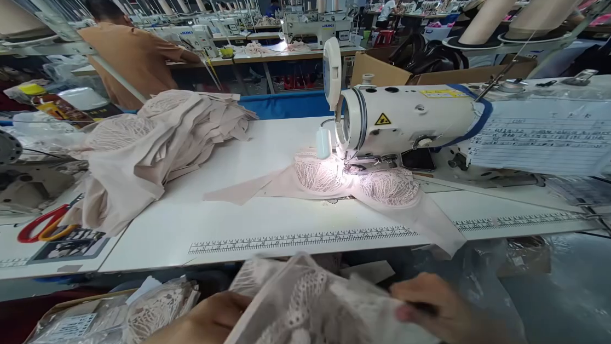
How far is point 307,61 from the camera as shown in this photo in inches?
59.81

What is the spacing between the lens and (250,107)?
31.87 inches

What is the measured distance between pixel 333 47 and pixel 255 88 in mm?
2852

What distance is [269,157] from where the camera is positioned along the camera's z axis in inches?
18.72

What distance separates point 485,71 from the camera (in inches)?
15.89

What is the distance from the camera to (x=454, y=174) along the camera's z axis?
0.39 meters

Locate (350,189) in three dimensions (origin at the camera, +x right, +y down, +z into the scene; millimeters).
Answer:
(98, 50, 371)

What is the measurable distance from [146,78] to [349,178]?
1472 millimetres

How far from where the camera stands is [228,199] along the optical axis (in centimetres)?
38.5

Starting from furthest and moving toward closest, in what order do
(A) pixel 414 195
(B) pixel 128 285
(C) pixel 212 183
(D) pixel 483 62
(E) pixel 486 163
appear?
(B) pixel 128 285, (D) pixel 483 62, (C) pixel 212 183, (A) pixel 414 195, (E) pixel 486 163

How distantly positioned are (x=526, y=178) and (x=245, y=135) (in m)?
0.73

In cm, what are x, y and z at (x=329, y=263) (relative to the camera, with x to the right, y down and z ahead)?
(5.6, 28.1, 41.3)

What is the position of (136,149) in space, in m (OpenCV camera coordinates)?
(-0.321, -0.059, 0.338)

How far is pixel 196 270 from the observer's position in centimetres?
73.5

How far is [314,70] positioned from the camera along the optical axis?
1456 mm

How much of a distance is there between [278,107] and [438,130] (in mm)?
735

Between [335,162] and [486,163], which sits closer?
[486,163]

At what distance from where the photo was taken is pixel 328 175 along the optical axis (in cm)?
39.0

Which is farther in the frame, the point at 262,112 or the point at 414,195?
the point at 262,112

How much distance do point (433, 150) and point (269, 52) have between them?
162.3 cm

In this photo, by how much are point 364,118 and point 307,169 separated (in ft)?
0.77

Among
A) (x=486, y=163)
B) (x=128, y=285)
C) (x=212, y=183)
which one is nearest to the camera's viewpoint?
(x=486, y=163)

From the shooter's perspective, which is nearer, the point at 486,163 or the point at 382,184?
the point at 486,163
